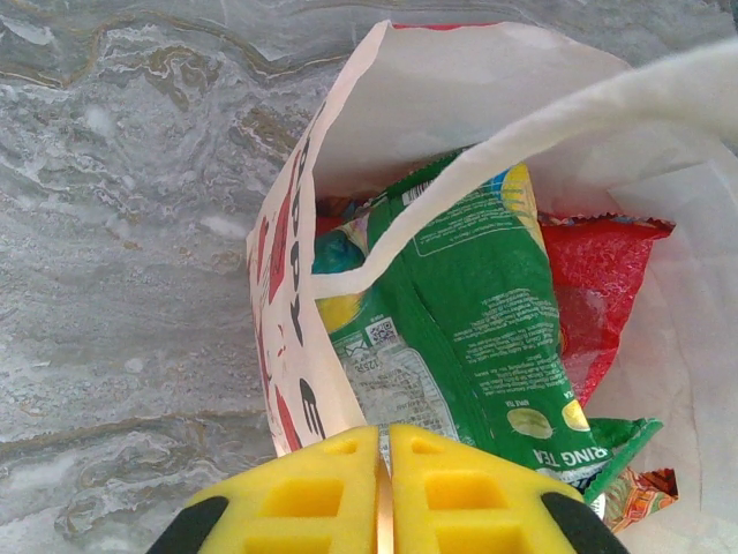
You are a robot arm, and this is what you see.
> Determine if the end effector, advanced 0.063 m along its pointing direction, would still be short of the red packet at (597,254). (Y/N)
Y
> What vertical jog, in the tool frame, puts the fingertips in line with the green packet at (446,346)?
0.025 m down
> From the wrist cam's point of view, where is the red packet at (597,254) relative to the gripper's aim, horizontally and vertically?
0.088 m to the right, 0.001 m up
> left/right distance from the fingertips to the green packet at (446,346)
0.025 m to the right
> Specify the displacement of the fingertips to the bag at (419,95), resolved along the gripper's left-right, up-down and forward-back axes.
0.013 m to the right, 0.062 m up, 0.095 m forward
